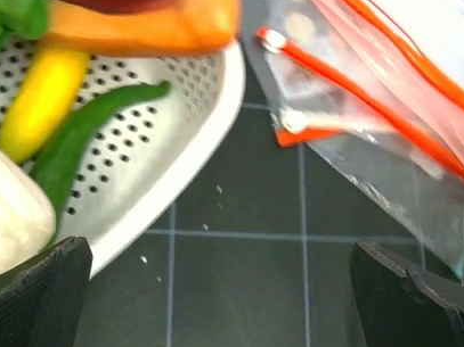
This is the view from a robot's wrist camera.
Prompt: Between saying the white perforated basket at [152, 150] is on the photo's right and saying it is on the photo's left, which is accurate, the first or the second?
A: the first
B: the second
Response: B

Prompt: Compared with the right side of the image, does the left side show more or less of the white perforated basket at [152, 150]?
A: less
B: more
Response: B

